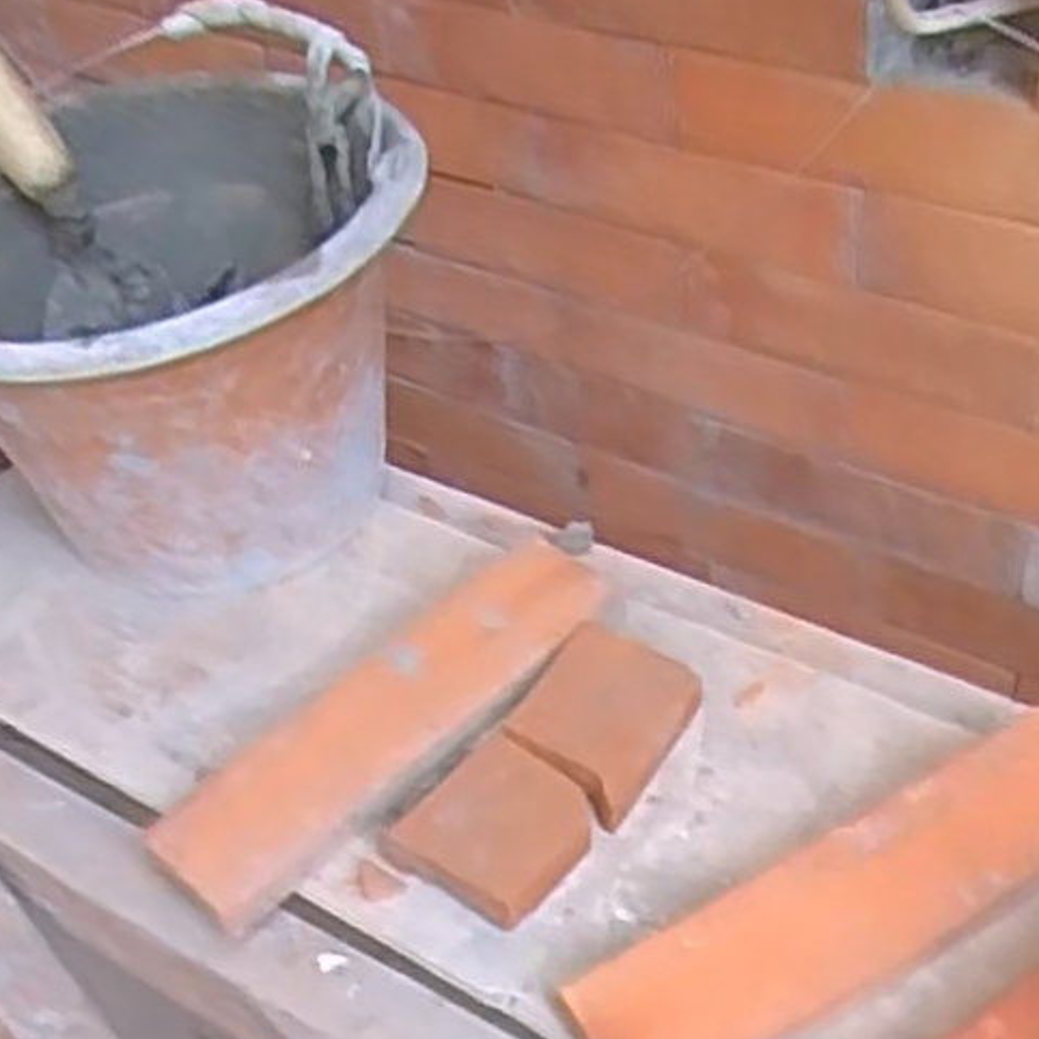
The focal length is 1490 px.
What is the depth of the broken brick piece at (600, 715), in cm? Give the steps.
Opposite edges: (662, 652), (564, 774)
Physical span: about 6.5 cm
Apparent span = sqrt((662 - 564)^2 + (774 - 652)^2) = 156 px
Distance = focal length * physical span / apparent span = 1490 * 6.5 / 156 = 62.1 cm
